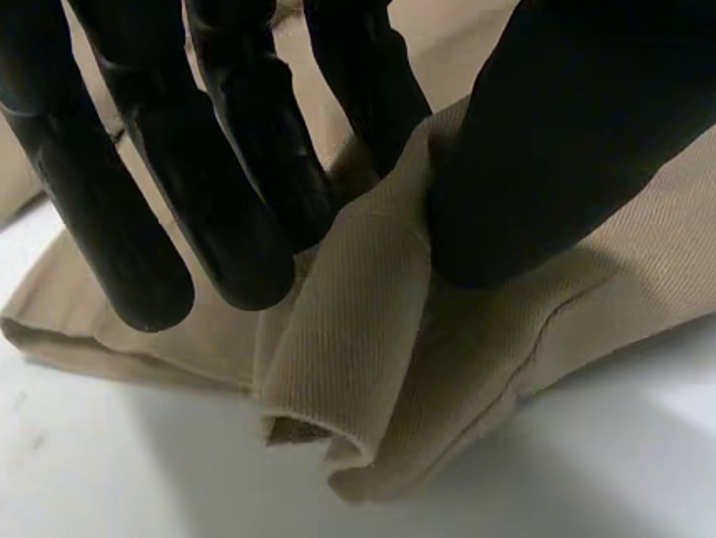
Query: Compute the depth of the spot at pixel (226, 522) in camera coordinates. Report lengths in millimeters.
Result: 171 mm
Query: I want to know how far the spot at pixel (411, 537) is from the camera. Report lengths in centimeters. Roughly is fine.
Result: 15 cm
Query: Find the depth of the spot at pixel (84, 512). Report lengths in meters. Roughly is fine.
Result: 0.19 m
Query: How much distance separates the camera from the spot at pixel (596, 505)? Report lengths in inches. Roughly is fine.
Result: 6 in
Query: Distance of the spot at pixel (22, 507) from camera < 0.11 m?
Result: No
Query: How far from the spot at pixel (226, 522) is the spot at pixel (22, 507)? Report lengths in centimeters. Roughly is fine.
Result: 7 cm
